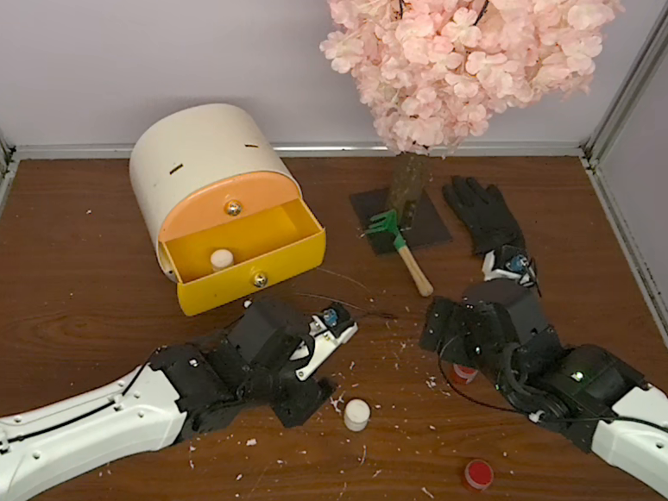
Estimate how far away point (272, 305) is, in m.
0.64
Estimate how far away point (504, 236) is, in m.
1.08
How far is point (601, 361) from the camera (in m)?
0.56
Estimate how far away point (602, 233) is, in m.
1.12
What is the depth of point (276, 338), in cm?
61.7
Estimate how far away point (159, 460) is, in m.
0.86
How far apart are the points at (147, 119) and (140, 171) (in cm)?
9.6
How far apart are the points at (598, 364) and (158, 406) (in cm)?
39.2
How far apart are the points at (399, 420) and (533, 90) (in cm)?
48.4
